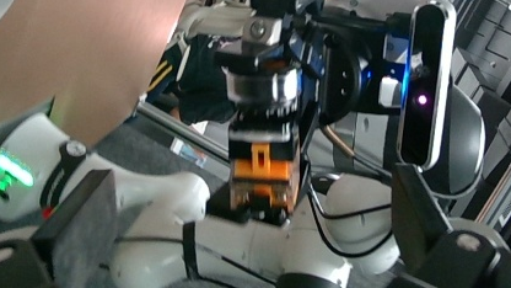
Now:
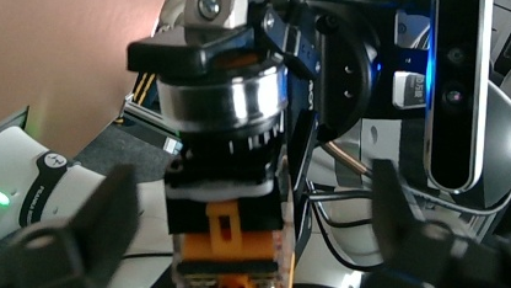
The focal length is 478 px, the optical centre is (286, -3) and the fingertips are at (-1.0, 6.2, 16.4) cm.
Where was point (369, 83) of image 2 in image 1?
[359, 85]
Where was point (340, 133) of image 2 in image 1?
[336, 120]
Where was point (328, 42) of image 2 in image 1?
[332, 54]
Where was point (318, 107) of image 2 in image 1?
[321, 99]
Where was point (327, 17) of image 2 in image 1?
[332, 36]
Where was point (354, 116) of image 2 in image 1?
[346, 108]
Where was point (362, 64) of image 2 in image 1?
[355, 71]
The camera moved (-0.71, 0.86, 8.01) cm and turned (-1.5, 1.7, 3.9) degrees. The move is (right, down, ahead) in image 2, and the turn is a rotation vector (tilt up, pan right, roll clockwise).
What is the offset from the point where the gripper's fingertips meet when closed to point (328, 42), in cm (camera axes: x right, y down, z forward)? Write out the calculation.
Match in image 1: (332, 54)
Lens distortion: small
Corrected for the turn = (332, 54) rotated by (1.5, -1.7, -3.9) degrees = (321, 38)
Shift in x = 321 − 328 = -7 px, too small to triangulate
Estimated depth ≈ 24.0 cm
Right of the camera = (x − centre x) × depth ÷ focal length = (328 − 286) × 24.0 ÷ 478 = 2.1 cm
Down from the camera = (y − centre y) × depth ÷ focal length = (42 − (-3)) × 24.0 ÷ 478 = 2.3 cm
From the fingertips = (right, down, depth) − fingertips = (2.1, 2.3, 24.0) − (-1.0, 6.2, 16.4) = (3.1, -3.9, 7.6) cm
Between the fingers? no
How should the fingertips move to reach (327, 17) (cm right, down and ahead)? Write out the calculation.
Match in image 1: (332, 36)
Lens distortion: small
Corrected for the turn = (332, 36) rotated by (1.5, -1.7, -3.9) degrees = (320, 21)
Shift in x = 320 − 327 = -7 px, too small to triangulate
Estimated depth ≈ 23.9 cm
Right of the camera = (x − centre x) × depth ÷ focal length = (327 − 286) × 23.9 ÷ 478 = 2.0 cm
Down from the camera = (y − centre y) × depth ÷ focal length = (17 − (-3)) × 23.9 ÷ 478 = 1.0 cm
From the fingertips = (right, down, depth) − fingertips = (2.0, 1.0, 23.9) − (-1.0, 6.2, 16.4) = (3.0, -5.2, 7.5) cm
Between the fingers? no
